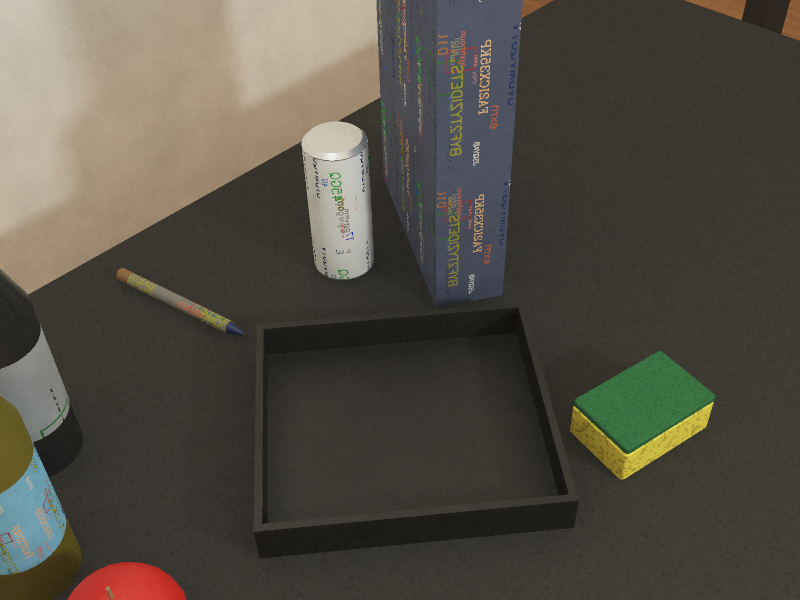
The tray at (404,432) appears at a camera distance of 72 cm.
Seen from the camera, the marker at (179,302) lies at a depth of 82 cm.
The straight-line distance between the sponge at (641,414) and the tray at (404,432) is 17 cm.
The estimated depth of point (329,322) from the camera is 77 cm.
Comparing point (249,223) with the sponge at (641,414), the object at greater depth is point (249,223).
